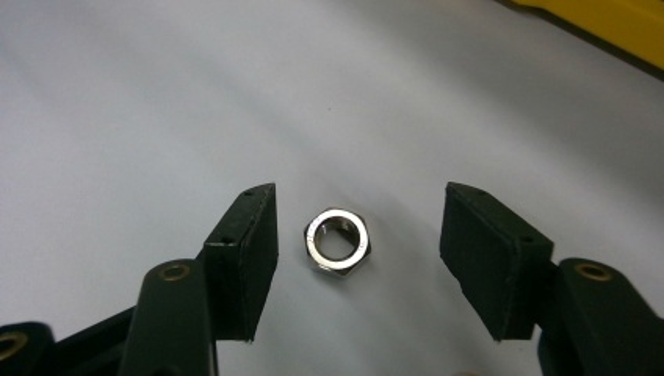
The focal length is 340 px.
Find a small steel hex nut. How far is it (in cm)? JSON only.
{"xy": [337, 220], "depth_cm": 11.9}
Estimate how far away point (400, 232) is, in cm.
12.1
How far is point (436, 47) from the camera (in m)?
0.154
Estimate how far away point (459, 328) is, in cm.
10.7
